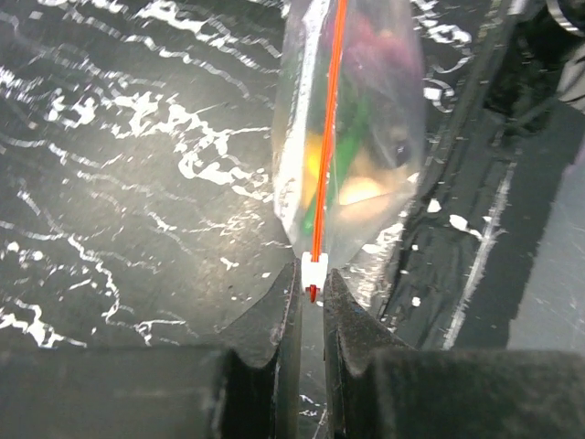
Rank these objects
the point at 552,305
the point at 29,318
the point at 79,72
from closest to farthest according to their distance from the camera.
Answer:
the point at 29,318
the point at 552,305
the point at 79,72

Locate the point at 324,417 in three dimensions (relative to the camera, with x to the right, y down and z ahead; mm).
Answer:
(27, 169, 334)

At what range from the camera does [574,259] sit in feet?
1.227

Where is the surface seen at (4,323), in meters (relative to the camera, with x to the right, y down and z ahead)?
(-0.237, 0.086, 0.338)

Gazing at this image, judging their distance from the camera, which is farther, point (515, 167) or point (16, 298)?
point (515, 167)

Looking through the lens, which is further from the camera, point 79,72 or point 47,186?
point 79,72

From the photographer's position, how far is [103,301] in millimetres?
345

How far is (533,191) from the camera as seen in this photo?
385 mm

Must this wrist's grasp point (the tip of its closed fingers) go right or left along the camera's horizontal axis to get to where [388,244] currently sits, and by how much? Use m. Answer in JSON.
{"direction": "right", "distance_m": 0.083}

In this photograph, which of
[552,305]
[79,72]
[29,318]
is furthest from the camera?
[79,72]

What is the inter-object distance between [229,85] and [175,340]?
243mm

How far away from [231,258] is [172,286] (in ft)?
0.184

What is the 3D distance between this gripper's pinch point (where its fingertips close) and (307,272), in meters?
0.010

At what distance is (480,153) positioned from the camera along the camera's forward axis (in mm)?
393

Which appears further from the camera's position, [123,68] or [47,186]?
[123,68]

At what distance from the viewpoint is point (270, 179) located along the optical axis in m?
0.376

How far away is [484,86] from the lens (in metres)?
0.408

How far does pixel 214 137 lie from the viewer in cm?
38.1

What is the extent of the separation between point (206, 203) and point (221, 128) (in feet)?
0.246

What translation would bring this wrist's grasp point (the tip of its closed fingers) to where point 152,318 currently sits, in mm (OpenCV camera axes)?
(-127, 65, 195)

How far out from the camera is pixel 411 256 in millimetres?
368

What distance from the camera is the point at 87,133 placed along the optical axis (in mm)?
376

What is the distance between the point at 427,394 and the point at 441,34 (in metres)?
0.469

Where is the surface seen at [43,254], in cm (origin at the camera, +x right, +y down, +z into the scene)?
(-21.3, 3.0, 35.1)

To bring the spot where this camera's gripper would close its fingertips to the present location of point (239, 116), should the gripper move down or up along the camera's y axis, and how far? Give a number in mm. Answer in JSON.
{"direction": "up", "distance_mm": 119}

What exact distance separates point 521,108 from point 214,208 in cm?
33.4

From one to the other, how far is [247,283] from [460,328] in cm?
19.9
